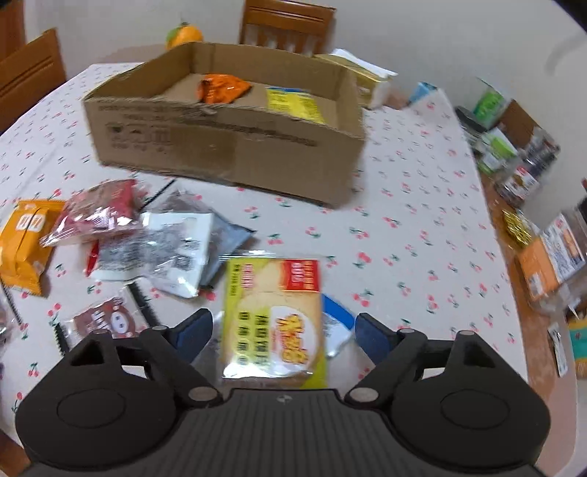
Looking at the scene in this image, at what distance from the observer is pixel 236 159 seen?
214 mm

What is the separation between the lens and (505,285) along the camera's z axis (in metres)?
0.245

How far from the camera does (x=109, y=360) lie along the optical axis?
6.2cm

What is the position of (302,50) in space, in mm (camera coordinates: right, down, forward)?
(80, -881, 961)

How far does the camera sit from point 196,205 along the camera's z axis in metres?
0.198

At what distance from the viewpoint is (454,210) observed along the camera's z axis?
30.1 cm

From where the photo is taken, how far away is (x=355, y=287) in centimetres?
20.6

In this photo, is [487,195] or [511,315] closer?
[511,315]

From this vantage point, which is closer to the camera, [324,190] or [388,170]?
[324,190]

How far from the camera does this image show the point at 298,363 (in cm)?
13.3

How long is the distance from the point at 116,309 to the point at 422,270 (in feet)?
0.822

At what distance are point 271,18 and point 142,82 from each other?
98.3cm

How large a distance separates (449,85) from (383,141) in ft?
3.710

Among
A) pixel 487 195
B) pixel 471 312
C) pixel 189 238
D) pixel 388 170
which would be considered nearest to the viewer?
pixel 189 238

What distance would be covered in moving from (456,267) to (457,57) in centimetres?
128.7

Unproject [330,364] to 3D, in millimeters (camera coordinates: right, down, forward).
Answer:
(31, 75, 168)

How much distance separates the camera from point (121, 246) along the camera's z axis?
0.163 m

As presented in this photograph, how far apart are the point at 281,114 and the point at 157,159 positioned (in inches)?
4.78

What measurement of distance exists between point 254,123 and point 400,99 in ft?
1.627

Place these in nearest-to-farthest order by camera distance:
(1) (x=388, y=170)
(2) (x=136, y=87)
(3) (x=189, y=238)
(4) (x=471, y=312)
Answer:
(3) (x=189, y=238) < (4) (x=471, y=312) < (2) (x=136, y=87) < (1) (x=388, y=170)

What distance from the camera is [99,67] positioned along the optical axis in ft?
1.268

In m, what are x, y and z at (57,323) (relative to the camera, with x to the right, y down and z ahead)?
(-0.159, 0.051, 0.138)

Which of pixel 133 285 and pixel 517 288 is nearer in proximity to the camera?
pixel 133 285
